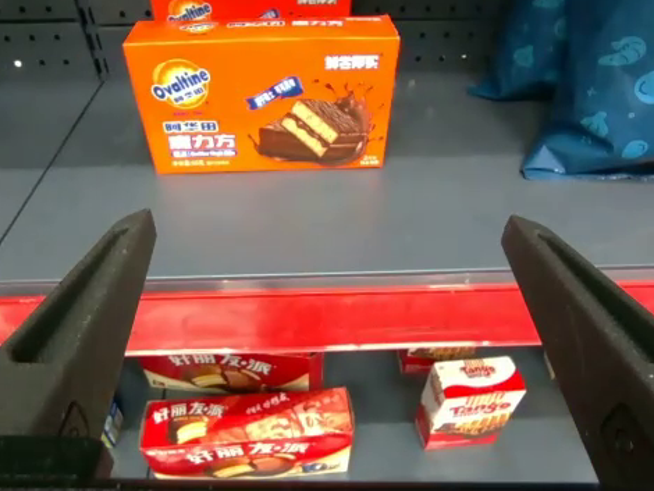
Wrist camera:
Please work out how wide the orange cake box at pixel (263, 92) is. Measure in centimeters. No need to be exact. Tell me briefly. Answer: 10 cm or so.
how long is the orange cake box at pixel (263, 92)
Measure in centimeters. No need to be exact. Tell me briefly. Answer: Around 17 cm, longest side.
